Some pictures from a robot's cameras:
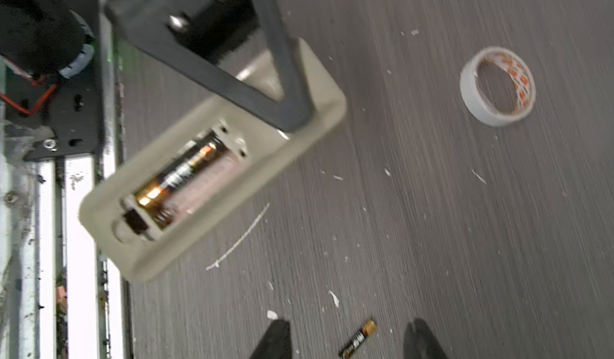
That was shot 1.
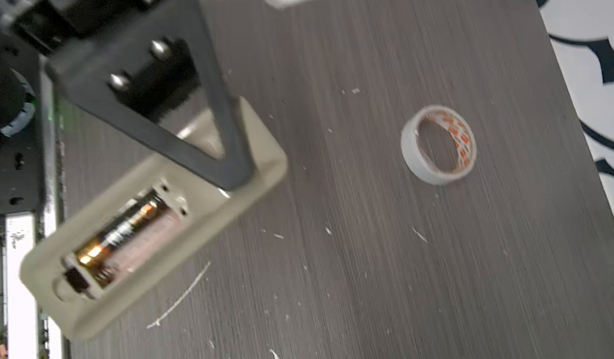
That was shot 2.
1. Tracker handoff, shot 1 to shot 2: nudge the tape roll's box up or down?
Down.
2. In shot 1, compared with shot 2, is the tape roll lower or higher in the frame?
Higher.
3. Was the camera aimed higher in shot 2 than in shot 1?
Yes.
